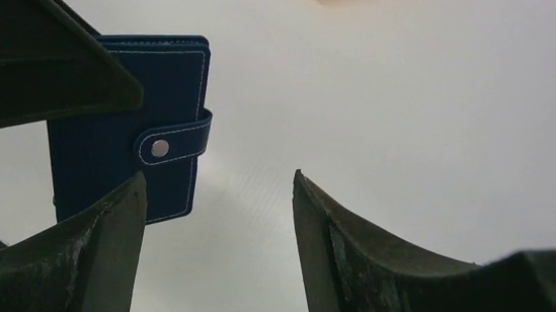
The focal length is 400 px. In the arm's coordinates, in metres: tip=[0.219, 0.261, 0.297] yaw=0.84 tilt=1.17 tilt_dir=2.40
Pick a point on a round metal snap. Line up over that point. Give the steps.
Round metal snap: at (161, 147)
Going straight down, the gripper lands at: (222, 234)
Error right in the picture ≈ -0.030 m
Error up in the picture ≈ 0.029 m
Picture right, in the arm's axes = (cos(yaw), sin(yaw)) = (cos(0.84), sin(0.84)) = (0.667, 0.745)
Picture up, in the arm's axes = (-sin(yaw), cos(yaw)) = (-0.745, 0.667)
Move = error right · picture right + error up · picture up = -0.030 · (0.667, 0.745) + 0.029 · (-0.745, 0.667) = (-0.042, -0.003) m
New position = tip + move = (0.219, 0.261) + (-0.042, -0.003) = (0.177, 0.258) m
Length of the move = √((-0.042)² + (-0.003)²) = 0.042 m
Lined up to begin with (within 0.02 m)? 0.042 ≥ 0.02, so no
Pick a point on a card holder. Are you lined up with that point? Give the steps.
Card holder: at (97, 150)
Going straight down, the gripper lands at: (222, 234)
Error right in the picture ≈ -0.059 m
Error up in the picture ≈ 0.025 m
Picture right, in the arm's axes = (cos(yaw), sin(yaw)) = (cos(0.84), sin(0.84)) = (0.667, 0.745)
Picture up, in the arm's axes = (-sin(yaw), cos(yaw)) = (-0.745, 0.667)
Move = error right · picture right + error up · picture up = -0.059 · (0.667, 0.745) + 0.025 · (-0.745, 0.667) = (-0.058, -0.027) m
New position = tip + move = (0.219, 0.261) + (-0.058, -0.027) = (0.161, 0.234) m
Length of the move = √((-0.058)² + (-0.027)²) = 0.064 m
Lined up (within 0.02 m)? 0.064 ≥ 0.02, so no
